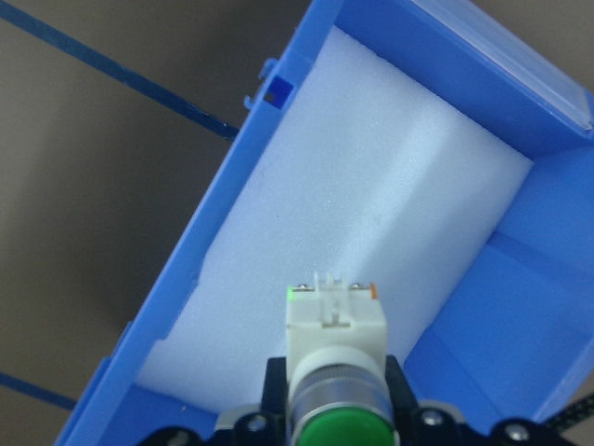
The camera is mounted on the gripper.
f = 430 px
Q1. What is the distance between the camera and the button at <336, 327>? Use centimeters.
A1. It's 14.0 cm away.

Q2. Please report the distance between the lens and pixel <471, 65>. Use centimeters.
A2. It's 25.4 cm away.

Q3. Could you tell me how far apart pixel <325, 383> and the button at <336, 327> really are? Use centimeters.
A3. 2.0 cm

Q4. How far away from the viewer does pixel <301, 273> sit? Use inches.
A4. Estimated at 12.6 in.

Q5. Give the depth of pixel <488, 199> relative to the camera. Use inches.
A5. Roughly 12.9 in.

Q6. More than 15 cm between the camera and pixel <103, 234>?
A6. Yes

